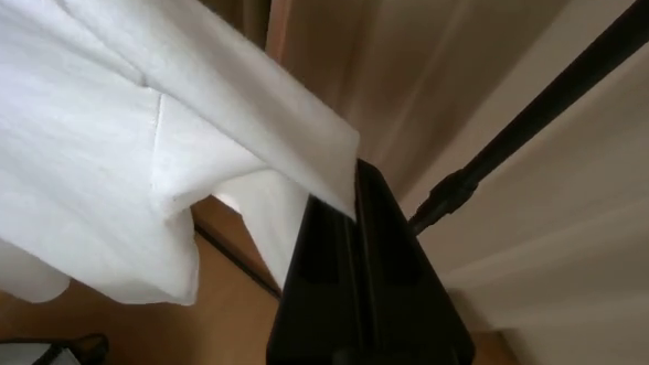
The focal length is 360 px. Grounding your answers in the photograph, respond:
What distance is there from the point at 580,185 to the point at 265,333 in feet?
2.777

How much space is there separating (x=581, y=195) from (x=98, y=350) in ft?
3.350

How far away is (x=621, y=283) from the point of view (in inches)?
21.24

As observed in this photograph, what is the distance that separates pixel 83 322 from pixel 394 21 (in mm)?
1047

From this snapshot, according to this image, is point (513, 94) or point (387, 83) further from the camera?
point (387, 83)

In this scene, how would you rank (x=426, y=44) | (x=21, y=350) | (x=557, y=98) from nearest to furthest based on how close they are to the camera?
(x=557, y=98), (x=426, y=44), (x=21, y=350)

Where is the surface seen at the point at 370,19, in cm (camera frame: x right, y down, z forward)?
(7.1, -25.7, 55.9)

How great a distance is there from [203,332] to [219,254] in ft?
0.731

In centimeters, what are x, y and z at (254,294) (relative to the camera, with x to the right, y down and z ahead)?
(-20.7, 33.1, 103.6)

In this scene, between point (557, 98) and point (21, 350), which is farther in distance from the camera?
point (21, 350)

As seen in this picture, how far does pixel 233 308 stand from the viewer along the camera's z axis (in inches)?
39.70

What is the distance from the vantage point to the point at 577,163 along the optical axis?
1.564ft

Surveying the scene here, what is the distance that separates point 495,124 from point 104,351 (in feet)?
3.161

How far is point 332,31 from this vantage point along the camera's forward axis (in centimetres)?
64.2

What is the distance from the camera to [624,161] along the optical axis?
43.1 cm

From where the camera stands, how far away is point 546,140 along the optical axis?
0.489m

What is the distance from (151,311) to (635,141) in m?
1.089

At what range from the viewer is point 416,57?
21.59 inches

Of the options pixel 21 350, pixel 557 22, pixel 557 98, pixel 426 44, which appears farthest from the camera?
pixel 21 350

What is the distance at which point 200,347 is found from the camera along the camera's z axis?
94.9 centimetres

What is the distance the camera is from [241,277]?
1.050 m

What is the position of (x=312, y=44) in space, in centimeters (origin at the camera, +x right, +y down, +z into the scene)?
(-2.4, -27.5, 70.8)

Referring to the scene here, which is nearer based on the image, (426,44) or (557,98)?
(557,98)
